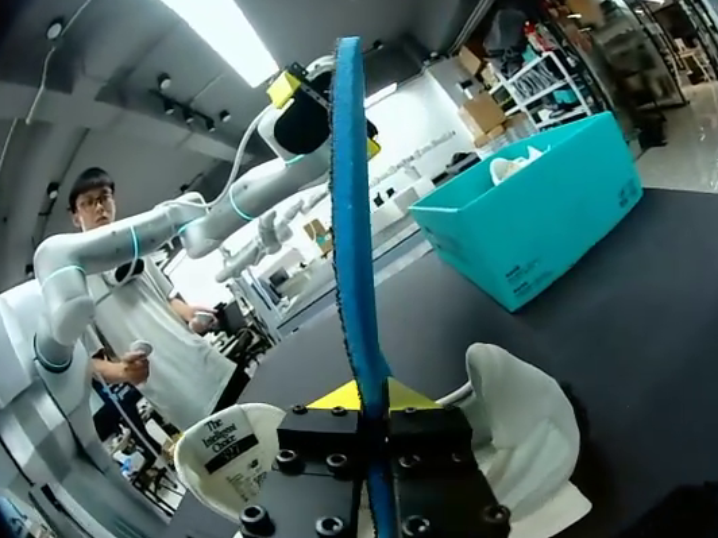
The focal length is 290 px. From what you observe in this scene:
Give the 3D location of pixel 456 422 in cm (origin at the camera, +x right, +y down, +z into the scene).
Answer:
(2.8, 4.5, 7.1)

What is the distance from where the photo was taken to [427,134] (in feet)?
13.823

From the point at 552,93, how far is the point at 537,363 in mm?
3558

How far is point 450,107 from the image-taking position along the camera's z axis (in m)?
4.092

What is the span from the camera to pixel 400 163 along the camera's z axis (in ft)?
12.445

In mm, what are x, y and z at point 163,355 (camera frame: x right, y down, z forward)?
(-700, 299, 802)

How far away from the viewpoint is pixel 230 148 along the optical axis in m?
3.794

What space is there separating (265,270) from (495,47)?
4.774 metres

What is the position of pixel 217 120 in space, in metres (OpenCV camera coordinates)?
(-2.115, -2.192, 3.413)

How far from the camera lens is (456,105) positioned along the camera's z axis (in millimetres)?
4068

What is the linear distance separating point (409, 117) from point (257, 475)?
4.941 meters

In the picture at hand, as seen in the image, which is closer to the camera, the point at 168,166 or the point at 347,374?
the point at 347,374

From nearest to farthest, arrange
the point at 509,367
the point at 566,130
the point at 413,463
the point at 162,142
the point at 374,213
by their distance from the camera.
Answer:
the point at 413,463 → the point at 509,367 → the point at 566,130 → the point at 374,213 → the point at 162,142

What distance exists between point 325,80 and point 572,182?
31.7cm

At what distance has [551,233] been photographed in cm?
26.8

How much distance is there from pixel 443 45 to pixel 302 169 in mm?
5025

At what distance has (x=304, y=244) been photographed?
15.122ft

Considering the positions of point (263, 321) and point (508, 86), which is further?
point (508, 86)

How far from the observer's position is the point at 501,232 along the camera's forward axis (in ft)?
0.887

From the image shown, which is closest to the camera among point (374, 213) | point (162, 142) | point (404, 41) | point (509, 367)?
point (509, 367)

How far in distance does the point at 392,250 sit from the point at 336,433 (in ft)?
3.794

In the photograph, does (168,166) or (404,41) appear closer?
(168,166)

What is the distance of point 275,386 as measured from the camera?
0.608 metres
